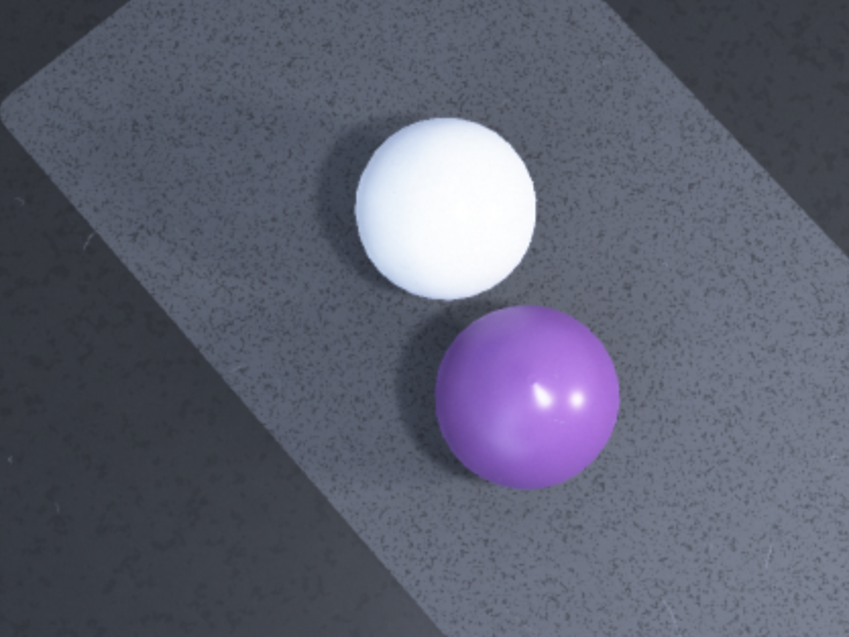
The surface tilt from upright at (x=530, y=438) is 54°.
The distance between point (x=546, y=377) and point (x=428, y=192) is 77 mm.
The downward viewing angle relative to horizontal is 76°.
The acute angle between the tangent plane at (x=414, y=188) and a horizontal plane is 20°.
